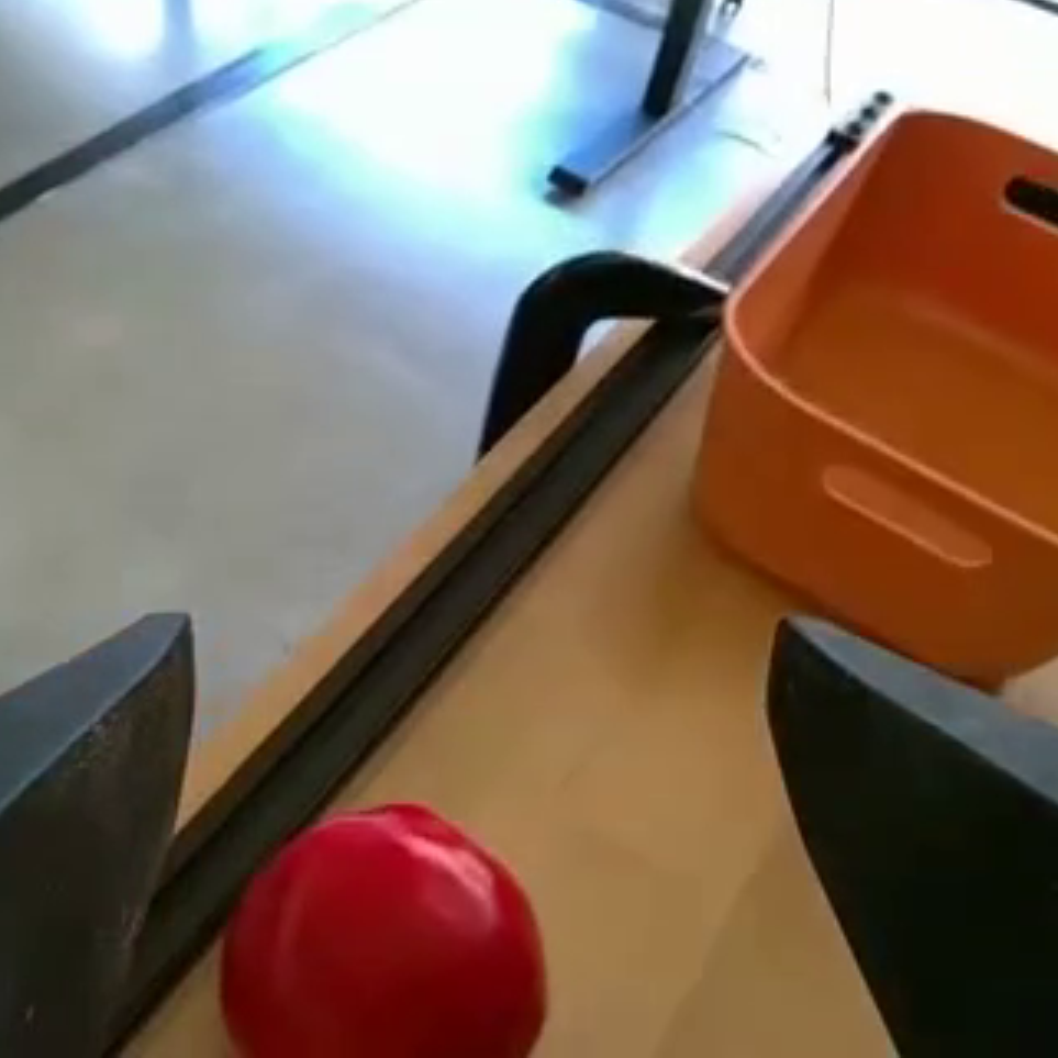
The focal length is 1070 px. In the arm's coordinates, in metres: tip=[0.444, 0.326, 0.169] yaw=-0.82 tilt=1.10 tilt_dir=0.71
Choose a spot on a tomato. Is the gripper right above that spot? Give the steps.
Tomato: pixel (380, 937)
Spot straight below the gripper: (397, 1032)
Gap right in the image ≈ -0.003 m
Gap up in the image ≈ 0.015 m
Image right, in the arm's axes = (cos(yaw), sin(yaw)) = (cos(-0.82), sin(-0.82)) = (0.682, -0.731)
Image up, in the arm's axes = (-sin(yaw), cos(yaw)) = (0.731, 0.682)
Move = gap right * image right + gap up * image up = -0.003 * (0.682, -0.731) + 0.015 * (0.731, 0.682) = (0.009, 0.012) m
New position = tip + move = (0.444, 0.326) + (0.009, 0.012) = (0.453, 0.338) m
Distance to move = sqrt(0.009^2 + 0.012^2) = 0.015 m
Lined up (within 0.02 m)? 0.015 < 0.02, so yes
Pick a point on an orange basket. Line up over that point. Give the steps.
Orange basket: pixel (990, 318)
Spot straight below the gripper: (397, 1032)
Gap right in the image ≈ 0.244 m
Gap up in the image ≈ 0.277 m
Image right, in the arm's axes = (cos(yaw), sin(yaw)) = (cos(-0.82), sin(-0.82)) = (0.682, -0.731)
Image up, in the arm's axes = (-sin(yaw), cos(yaw)) = (0.731, 0.682)
Move = gap right * image right + gap up * image up = 0.244 * (0.682, -0.731) + 0.277 * (0.731, 0.682) = (0.369, 0.011) m
New position = tip + move = (0.444, 0.326) + (0.369, 0.011) = (0.813, 0.337) m
Distance to move = sqrt(0.369^2 + 0.011^2) = 0.369 m
Already lined up (within 0.02 m)? 0.369 >= 0.02, so no
